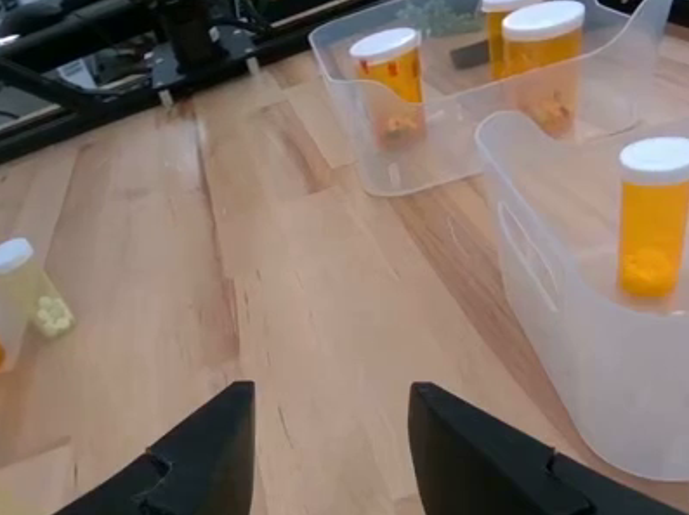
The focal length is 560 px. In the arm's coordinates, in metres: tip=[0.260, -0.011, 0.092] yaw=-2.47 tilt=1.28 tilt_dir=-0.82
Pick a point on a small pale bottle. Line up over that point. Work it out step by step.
Small pale bottle: pixel (21, 280)
Where the gripper would land: below the picture
Offset right in the picture ≈ -0.188 m
Offset up in the picture ≈ 0.194 m
Picture right, in the arm's axes = (cos(yaw), sin(yaw)) = (cos(-2.47), sin(-2.47)) = (-0.783, -0.622)
Picture up, in the arm's axes = (-sin(yaw), cos(yaw)) = (0.622, -0.783)
Move = offset right × picture right + offset up × picture up = -0.188 × (-0.783, -0.622) + 0.194 × (0.622, -0.783) = (0.268, -0.035) m
New position = tip + move = (0.260, -0.011) + (0.268, -0.035) = (0.528, -0.046) m
Length of the move = √(0.268² + (-0.035)²) = 0.270 m
Lined up before the move (within 0.02 m)? 0.270 ≥ 0.02, so no
